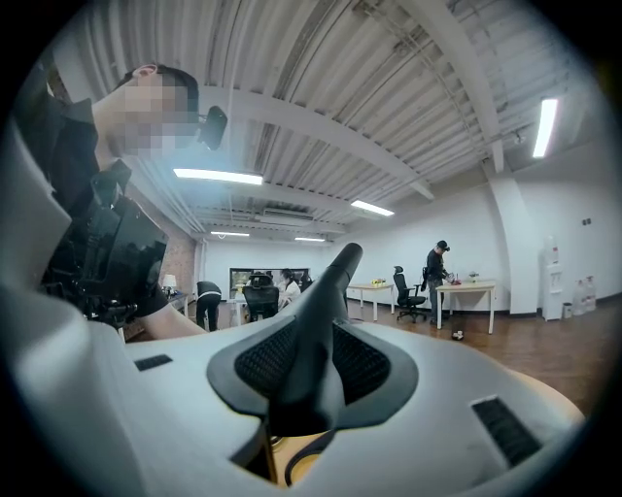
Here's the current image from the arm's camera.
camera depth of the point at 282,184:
2.85 m
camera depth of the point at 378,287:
2.80 m
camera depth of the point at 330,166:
2.37 m
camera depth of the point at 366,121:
1.48 m
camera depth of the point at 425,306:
2.66 m
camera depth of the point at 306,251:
5.32 m
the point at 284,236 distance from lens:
4.92 m
